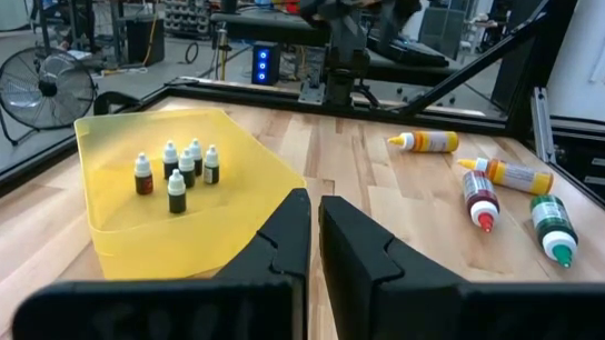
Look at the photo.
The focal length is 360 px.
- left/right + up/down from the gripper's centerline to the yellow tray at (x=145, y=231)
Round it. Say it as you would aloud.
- thirteen centimetres left, eleven centimetres down
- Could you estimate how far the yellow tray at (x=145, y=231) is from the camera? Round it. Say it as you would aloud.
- twenty-nine centimetres
